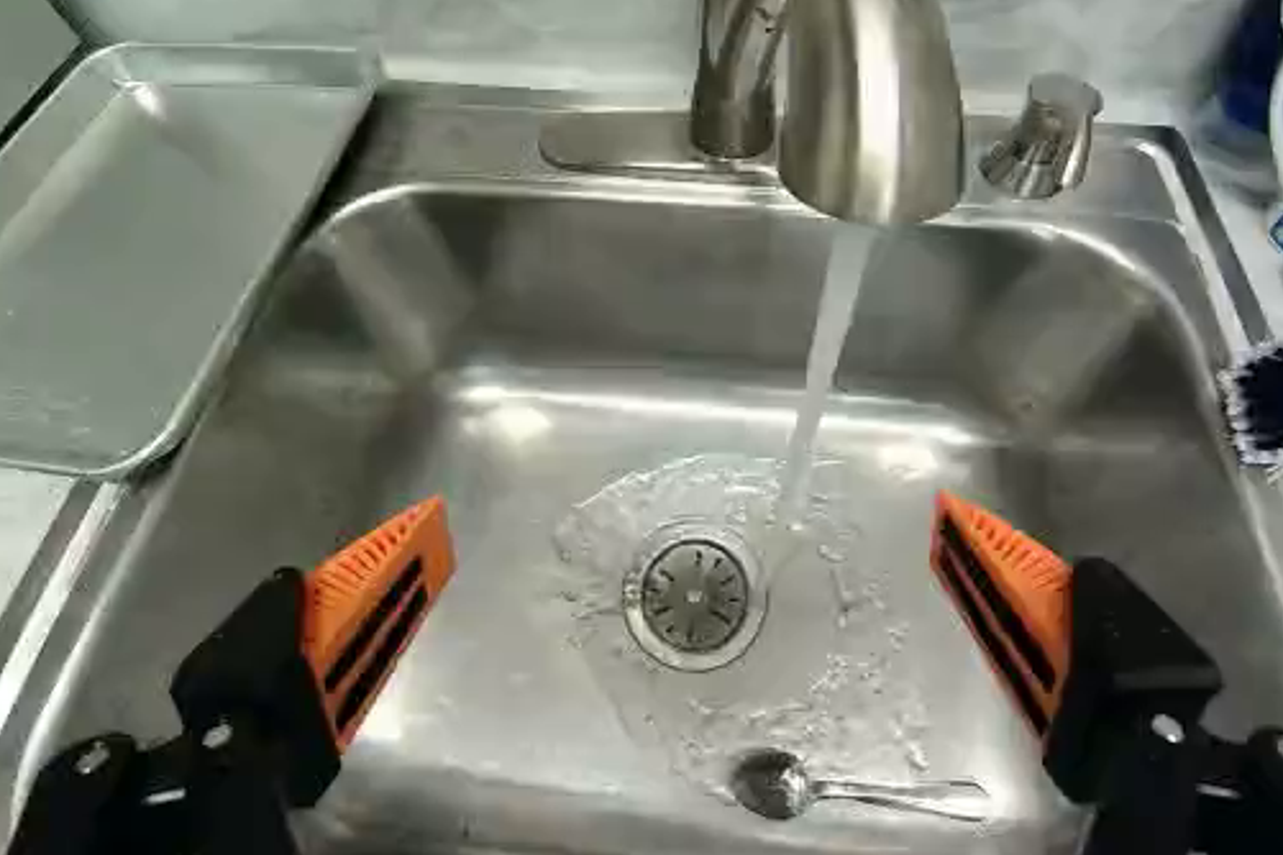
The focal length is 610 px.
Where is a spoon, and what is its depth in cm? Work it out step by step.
Pixel: (774, 782)
Edges: (733, 785), (982, 785)
Size in pixels = 982 − 733 = 249 px
Real size ≈ 16.8 cm
Depth = focal length × real size ÷ size in pixels = 610 × 16.8 ÷ 249 = 41.2 cm
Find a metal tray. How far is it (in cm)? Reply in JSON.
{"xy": [57, 326], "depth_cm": 35.2}
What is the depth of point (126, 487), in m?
0.30
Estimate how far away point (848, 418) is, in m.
0.53
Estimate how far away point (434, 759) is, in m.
0.42
